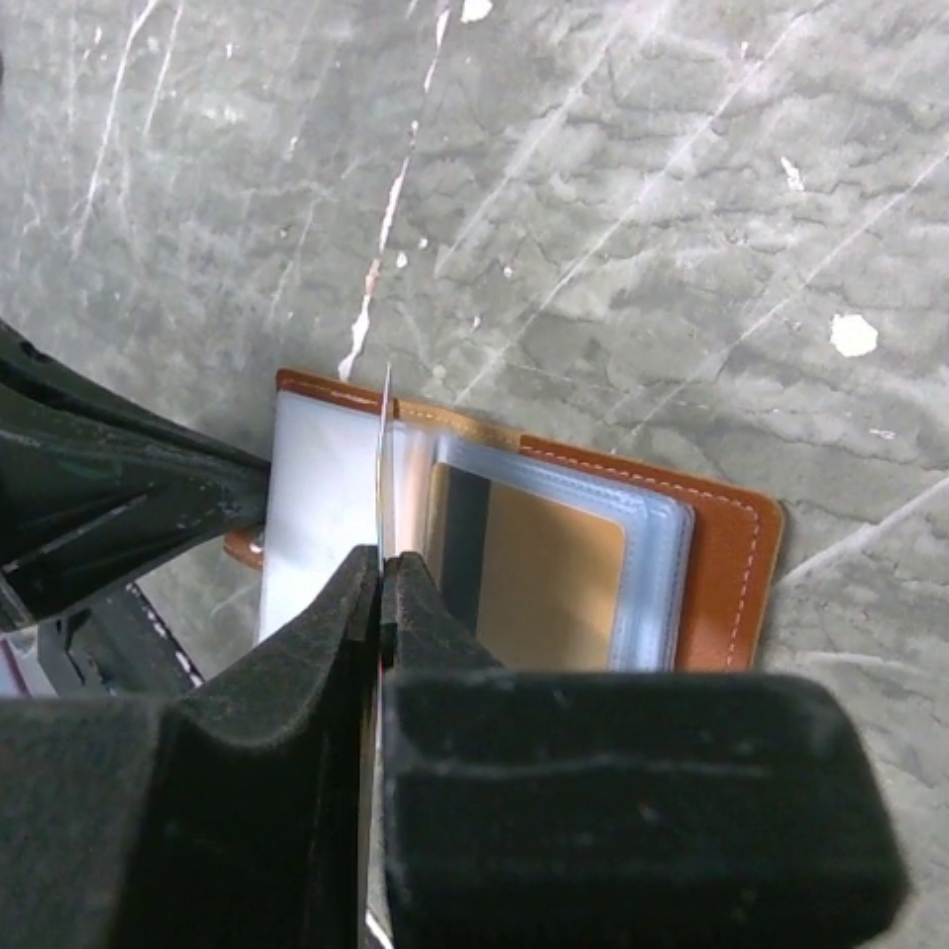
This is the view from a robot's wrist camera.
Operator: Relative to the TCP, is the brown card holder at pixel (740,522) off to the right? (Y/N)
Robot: Y.
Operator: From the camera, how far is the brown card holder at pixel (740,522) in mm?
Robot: ~145 millimeters.
